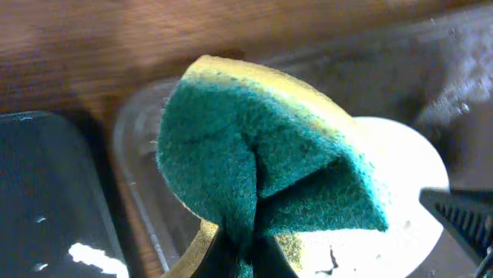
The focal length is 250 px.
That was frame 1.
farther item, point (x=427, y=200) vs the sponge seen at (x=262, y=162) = Point (x=427, y=200)
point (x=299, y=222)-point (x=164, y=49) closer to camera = Point (x=299, y=222)
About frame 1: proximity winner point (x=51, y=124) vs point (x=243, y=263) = Point (x=243, y=263)
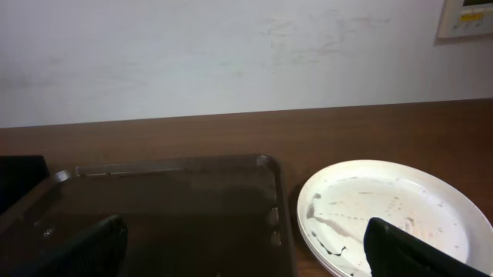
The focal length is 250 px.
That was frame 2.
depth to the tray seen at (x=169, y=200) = 14.5 inches
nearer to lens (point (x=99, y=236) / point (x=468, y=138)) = Point (x=99, y=236)
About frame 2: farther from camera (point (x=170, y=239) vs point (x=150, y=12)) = Point (x=150, y=12)
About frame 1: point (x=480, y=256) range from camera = 7.5 inches
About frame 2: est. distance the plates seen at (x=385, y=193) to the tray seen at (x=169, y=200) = 11.7 inches
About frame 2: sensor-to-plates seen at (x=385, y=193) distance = 12.6 inches
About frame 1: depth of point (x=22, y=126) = 7.7 inches
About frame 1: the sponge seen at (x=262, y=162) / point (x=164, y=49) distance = 5.9 inches
